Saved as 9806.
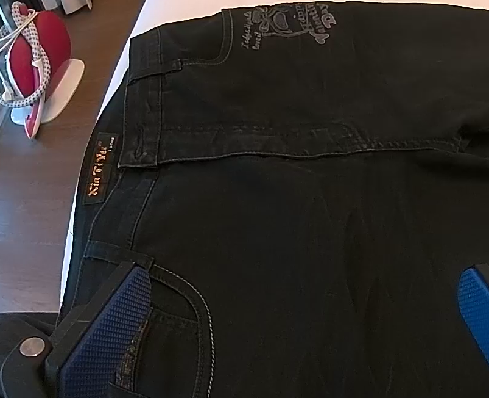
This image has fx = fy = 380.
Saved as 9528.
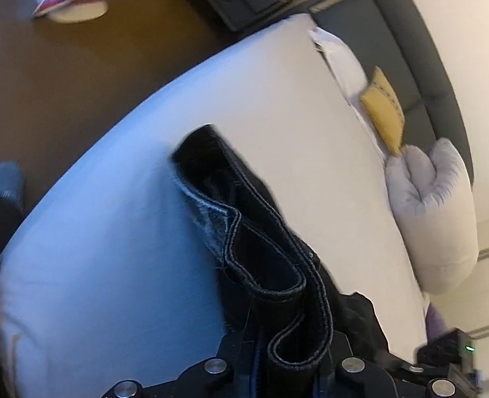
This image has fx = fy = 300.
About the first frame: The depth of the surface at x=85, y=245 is 27.3 centimetres.
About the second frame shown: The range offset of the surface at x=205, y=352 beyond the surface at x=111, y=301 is 4.5 centimetres.
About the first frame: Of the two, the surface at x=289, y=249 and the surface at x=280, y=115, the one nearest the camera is the surface at x=289, y=249.
